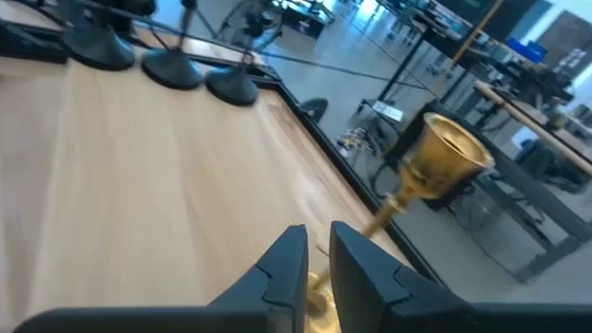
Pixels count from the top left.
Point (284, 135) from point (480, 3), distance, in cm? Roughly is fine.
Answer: ~248 cm
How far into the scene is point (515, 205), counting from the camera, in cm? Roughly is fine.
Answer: ~279 cm
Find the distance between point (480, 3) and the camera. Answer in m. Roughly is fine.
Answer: ~2.49 m
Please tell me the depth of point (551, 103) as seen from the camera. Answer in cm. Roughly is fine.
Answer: ~270 cm
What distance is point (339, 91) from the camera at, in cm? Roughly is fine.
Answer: ~359 cm
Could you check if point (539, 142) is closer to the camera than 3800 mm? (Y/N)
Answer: Y
